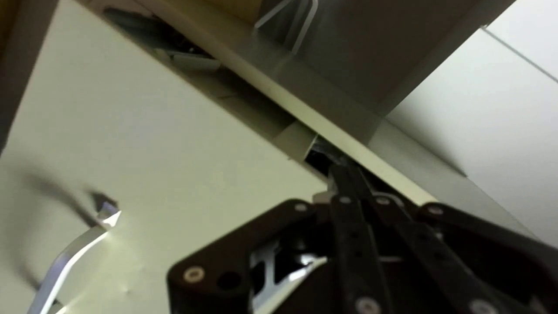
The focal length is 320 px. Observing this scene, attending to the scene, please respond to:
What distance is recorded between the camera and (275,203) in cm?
19.8

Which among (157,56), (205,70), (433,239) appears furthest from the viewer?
(205,70)

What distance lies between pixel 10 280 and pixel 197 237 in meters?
0.186

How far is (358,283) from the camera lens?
2.97 inches

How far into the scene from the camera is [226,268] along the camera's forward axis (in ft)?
0.296

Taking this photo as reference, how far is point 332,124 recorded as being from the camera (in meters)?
0.282

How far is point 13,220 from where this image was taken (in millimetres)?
248

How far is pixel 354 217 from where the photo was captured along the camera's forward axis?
4.45 inches

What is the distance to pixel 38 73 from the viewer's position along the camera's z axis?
0.208 metres

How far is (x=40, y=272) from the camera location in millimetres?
259

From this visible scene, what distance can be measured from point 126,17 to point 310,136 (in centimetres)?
17.5

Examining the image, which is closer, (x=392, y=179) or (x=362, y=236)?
(x=362, y=236)

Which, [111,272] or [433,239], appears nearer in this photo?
[433,239]

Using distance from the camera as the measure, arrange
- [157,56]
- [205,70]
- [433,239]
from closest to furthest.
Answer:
[433,239]
[157,56]
[205,70]

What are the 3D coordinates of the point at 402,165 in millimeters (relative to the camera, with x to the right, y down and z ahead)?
(128, 8, 341)

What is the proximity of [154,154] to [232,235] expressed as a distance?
4.90 inches

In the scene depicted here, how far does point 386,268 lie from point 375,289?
22 mm

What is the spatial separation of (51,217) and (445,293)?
0.268 m

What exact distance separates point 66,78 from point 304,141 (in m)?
0.167

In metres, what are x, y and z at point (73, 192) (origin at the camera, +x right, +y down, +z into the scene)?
(-0.149, 0.025, 0.228)

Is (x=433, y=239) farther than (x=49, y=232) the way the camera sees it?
No

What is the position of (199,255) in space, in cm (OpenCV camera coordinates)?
(-2.5, 2.9, 9.6)

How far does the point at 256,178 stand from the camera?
197 millimetres
